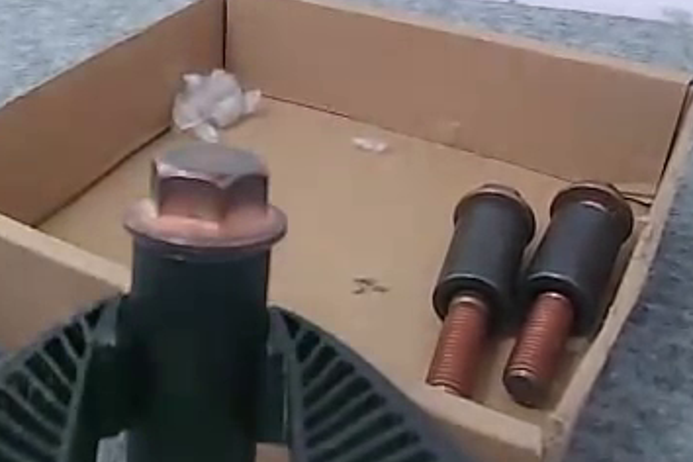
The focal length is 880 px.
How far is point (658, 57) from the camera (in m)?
0.36
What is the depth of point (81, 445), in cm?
10.0
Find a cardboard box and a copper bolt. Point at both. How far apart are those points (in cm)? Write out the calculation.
Cardboard box: at (40, 235), depth ~ 18.9 cm
Copper bolt: at (531, 367), depth ~ 19.4 cm
Gap in the image plane ~ 11.0 cm
Depth gap = 19.4 - 18.9 = 0.5 cm
Total distance = sqrt(gap in the image plane**2 + depth gap**2) = sqrt(11.0**2 + 0.5**2) = 11.0 cm
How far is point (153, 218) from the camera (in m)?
0.12
